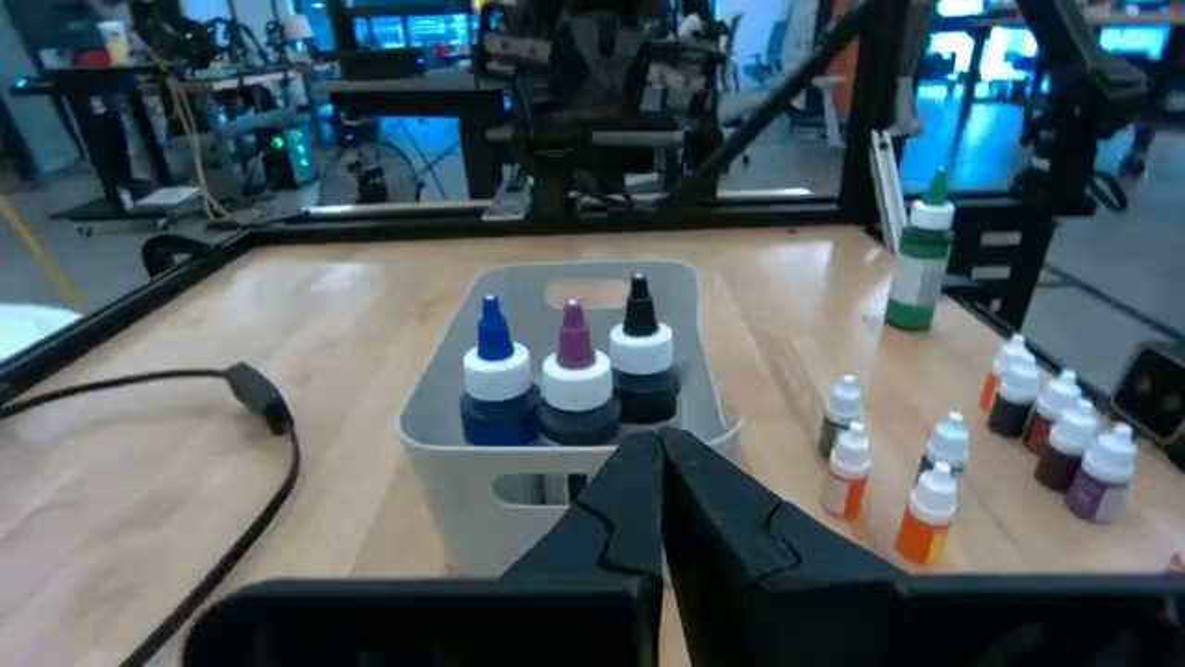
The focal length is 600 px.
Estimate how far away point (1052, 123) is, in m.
0.675
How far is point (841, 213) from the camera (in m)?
0.707
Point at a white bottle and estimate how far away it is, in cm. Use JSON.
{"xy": [848, 464], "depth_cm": 28.7}
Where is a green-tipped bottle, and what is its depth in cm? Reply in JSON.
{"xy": [928, 238], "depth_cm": 44.8}
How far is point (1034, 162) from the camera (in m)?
0.707
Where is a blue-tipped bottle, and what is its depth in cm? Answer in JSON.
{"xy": [500, 399], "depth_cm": 24.6}
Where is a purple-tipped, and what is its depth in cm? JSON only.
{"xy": [574, 352], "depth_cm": 23.8}
